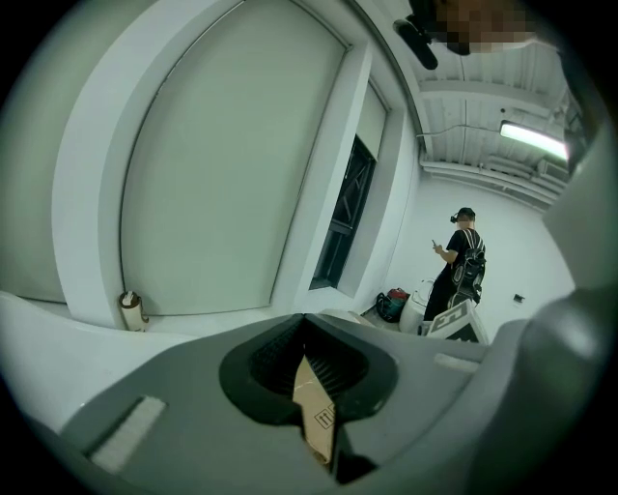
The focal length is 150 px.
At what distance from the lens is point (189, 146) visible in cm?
39.5

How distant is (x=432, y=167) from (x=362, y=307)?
2491 mm

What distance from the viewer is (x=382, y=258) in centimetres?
164.3

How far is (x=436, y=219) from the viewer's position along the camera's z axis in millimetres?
1976

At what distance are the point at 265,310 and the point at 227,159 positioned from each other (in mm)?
852

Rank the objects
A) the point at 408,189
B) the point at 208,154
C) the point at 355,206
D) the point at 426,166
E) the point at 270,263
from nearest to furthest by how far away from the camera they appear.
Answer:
the point at 208,154
the point at 270,263
the point at 355,206
the point at 408,189
the point at 426,166

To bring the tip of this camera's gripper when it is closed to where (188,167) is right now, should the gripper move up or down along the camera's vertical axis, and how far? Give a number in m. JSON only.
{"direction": "up", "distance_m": 0.347}

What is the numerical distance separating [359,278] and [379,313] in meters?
1.31

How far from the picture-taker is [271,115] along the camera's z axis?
549 mm

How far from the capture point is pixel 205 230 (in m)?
0.54

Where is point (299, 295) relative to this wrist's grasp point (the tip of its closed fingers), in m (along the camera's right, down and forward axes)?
(-0.048, 0.231, 0.689)

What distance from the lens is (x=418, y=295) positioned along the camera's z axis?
72.00 inches

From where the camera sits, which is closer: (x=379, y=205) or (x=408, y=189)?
(x=379, y=205)

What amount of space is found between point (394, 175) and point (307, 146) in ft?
3.19

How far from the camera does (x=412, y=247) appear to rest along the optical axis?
220.7 centimetres

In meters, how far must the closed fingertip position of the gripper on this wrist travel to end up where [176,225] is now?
0.64

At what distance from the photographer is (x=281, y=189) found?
723mm

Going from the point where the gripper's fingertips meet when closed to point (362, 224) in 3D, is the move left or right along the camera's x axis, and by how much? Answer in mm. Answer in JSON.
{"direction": "right", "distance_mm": 553}

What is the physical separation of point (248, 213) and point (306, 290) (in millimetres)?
526

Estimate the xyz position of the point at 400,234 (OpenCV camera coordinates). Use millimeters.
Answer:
(1348, -155, 1895)

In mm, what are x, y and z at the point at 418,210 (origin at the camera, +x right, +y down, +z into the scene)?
(1966, -616, 2167)

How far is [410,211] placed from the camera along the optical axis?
2.01 meters

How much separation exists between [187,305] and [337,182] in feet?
3.17

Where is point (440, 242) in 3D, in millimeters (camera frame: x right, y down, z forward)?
(2230, -50, 1928)

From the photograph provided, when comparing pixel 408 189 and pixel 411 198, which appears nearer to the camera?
pixel 408 189

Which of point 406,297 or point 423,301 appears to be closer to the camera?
point 423,301

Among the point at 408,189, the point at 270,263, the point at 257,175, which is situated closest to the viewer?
the point at 257,175
